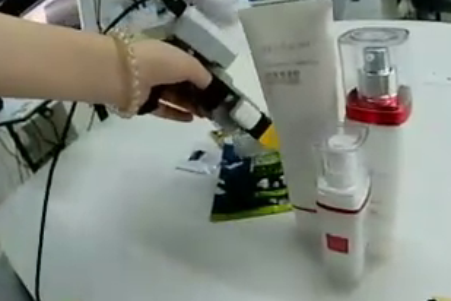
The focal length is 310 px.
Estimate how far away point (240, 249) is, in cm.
27.2
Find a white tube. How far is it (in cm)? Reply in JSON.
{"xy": [291, 38], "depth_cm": 17.4}
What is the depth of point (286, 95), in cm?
19.6
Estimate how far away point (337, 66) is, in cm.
18.8
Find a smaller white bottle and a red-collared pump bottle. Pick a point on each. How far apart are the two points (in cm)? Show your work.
Smaller white bottle: at (342, 199), depth ≈ 16.4 cm
Red-collared pump bottle: at (378, 103), depth ≈ 16.1 cm
Offset across the image ≈ 5.8 cm
Depth offset = 16.4 - 16.1 = 0.3 cm
Straight-line distance = √(offset across the image² + depth offset²) = √(5.8² + 0.3²) = 5.8 cm
